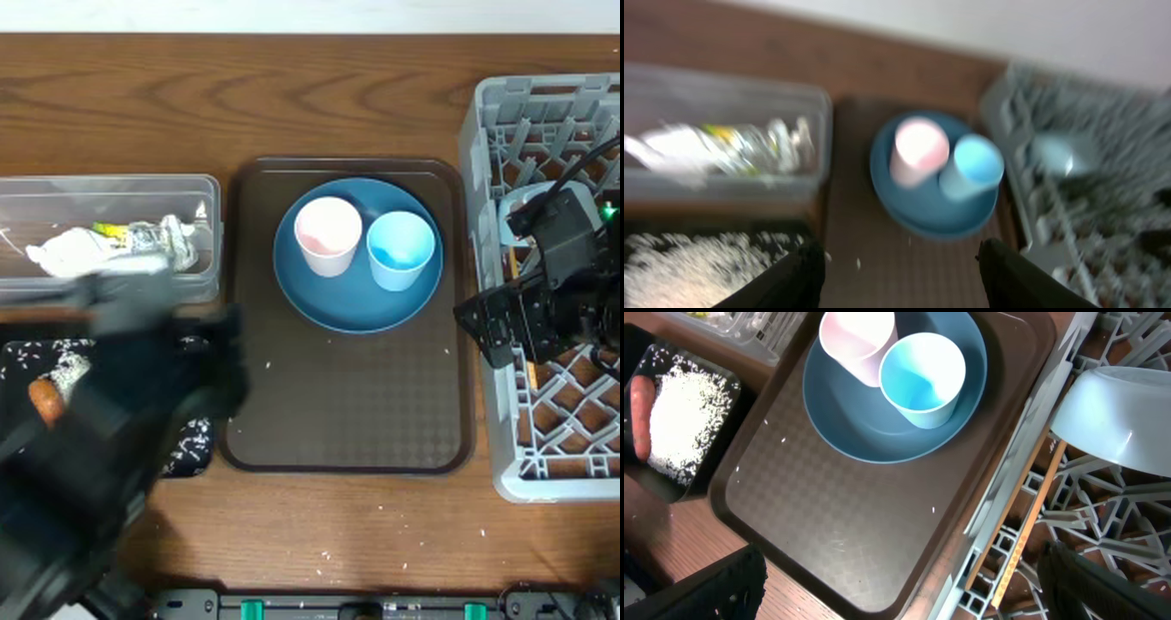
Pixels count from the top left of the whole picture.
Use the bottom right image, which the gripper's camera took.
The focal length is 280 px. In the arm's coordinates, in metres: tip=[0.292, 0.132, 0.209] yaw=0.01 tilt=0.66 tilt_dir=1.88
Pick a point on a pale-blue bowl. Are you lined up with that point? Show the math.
Pale-blue bowl: pixel (1119, 420)
Spot straight below the gripper: (939, 535)
Error right in the image ≈ 0.128 m
Error up in the image ≈ 0.082 m
Image right, in the arm's axes = (cos(yaw), sin(yaw)) = (cos(0.01), sin(0.01)) = (1.000, 0.010)
Image up, in the arm's axes = (-sin(yaw), cos(yaw)) = (-0.010, 1.000)
Move = error right × image right + error up × image up = 0.128 × (1.000, 0.010) + 0.082 × (-0.010, 1.000) = (0.127, 0.083) m
Target = tip + move = (0.292, 0.132) + (0.127, 0.083) = (0.419, 0.215) m
Length of the move = √(0.127² + 0.083²) = 0.152 m
Lined up (within 0.02 m)? 0.152 ≥ 0.02, so no
